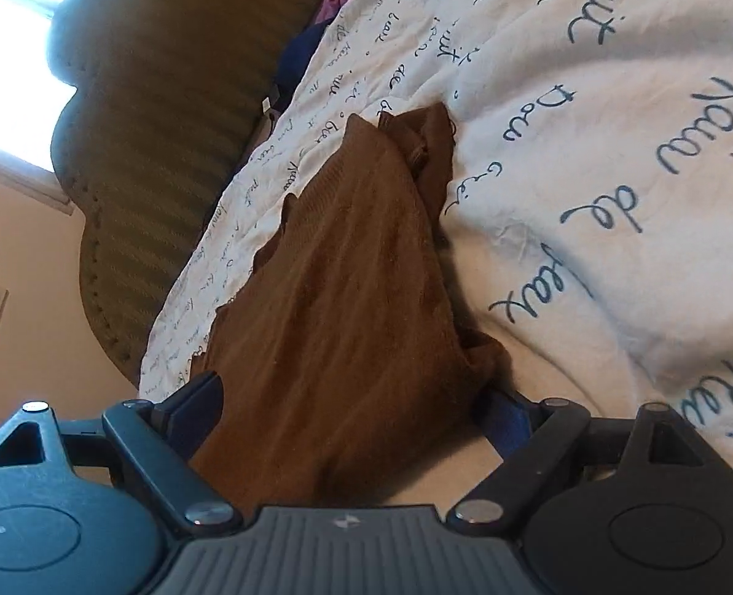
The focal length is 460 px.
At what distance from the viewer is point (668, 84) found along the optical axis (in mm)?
101

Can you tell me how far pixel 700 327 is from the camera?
82mm

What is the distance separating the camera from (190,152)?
117.8cm

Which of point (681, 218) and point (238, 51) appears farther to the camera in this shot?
point (238, 51)

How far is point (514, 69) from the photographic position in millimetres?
168

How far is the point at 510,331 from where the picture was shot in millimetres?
139

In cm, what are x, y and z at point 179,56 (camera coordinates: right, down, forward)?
(-54.8, -70.7, 113.8)

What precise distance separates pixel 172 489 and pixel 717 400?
0.105 meters

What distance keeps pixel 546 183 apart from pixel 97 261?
4.034 feet

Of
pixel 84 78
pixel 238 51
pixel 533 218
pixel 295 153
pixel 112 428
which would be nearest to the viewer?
pixel 112 428

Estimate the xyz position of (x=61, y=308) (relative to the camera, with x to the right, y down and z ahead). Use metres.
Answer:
(-0.840, 0.042, 1.071)

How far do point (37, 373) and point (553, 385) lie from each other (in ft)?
4.421

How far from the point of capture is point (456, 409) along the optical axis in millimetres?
123

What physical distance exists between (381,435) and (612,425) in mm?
71

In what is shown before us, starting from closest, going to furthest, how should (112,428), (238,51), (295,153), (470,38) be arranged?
(112,428)
(470,38)
(295,153)
(238,51)

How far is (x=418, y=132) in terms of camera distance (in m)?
0.231

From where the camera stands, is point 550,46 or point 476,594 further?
point 550,46

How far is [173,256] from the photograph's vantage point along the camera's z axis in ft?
3.863

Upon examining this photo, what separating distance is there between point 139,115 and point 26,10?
63.5 cm

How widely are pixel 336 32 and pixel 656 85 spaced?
494 mm

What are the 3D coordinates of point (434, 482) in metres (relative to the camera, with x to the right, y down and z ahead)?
(0.020, 0.055, 0.127)

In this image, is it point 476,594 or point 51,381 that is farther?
point 51,381

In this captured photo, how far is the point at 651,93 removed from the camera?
0.106m
